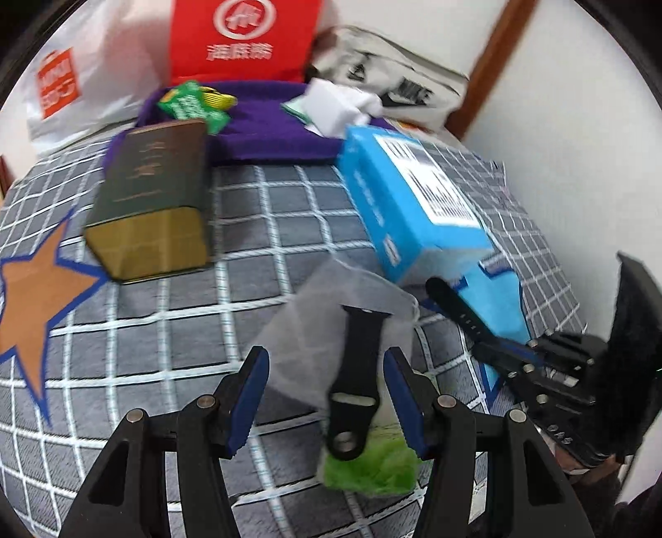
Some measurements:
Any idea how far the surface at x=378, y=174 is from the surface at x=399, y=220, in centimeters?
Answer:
Roughly 4.6 centimeters.
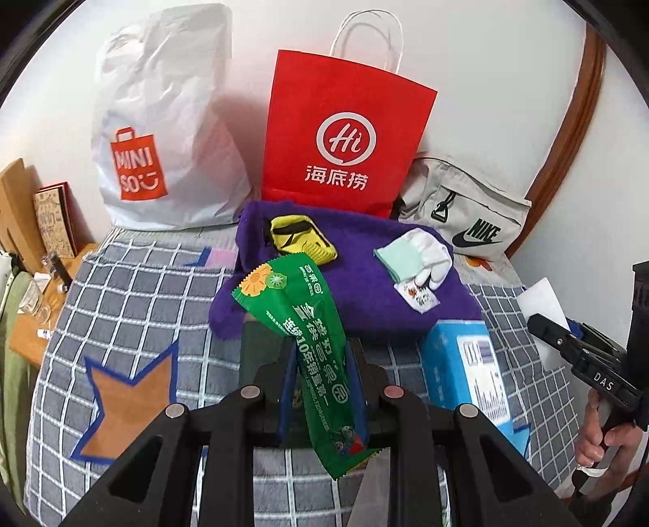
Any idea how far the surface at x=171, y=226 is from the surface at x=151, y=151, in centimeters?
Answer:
Roughly 13.1 centimeters.
